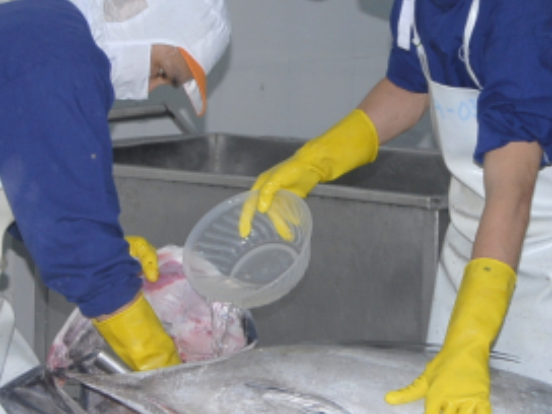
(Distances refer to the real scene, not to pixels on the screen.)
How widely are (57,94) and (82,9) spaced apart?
266mm

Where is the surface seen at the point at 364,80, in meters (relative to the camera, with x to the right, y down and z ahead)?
(0.33, -0.47, 5.07)

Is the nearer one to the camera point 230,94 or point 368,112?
point 368,112

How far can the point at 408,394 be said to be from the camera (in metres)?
2.16

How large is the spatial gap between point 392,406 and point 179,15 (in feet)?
2.59

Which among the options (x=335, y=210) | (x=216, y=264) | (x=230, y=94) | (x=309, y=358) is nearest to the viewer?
(x=309, y=358)

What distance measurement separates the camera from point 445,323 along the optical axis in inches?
113

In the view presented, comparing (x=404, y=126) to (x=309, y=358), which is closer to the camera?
(x=309, y=358)

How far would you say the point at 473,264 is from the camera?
2.30 m

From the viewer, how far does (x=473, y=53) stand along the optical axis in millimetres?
2538

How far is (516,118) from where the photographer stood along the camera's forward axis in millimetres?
2362

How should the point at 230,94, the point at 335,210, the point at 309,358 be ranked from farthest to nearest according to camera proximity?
1. the point at 230,94
2. the point at 335,210
3. the point at 309,358

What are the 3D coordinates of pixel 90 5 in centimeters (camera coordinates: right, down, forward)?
(-33, -36, 243)

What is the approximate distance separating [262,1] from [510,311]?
2.08 meters

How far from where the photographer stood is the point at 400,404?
85.8 inches

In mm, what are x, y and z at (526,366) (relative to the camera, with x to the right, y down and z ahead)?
(517, 329, 2785)

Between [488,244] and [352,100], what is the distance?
8.96 feet

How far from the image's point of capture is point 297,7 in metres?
4.72

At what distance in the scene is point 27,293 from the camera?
161 inches

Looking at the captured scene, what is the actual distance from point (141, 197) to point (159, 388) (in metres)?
1.41

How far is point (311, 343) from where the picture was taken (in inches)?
91.6

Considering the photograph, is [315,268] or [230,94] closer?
[315,268]

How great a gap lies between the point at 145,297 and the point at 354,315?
3.07 ft
